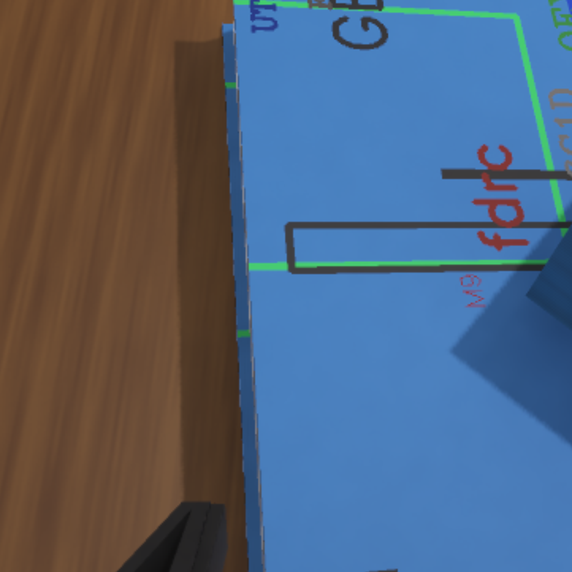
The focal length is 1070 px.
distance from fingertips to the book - 4.9 centimeters
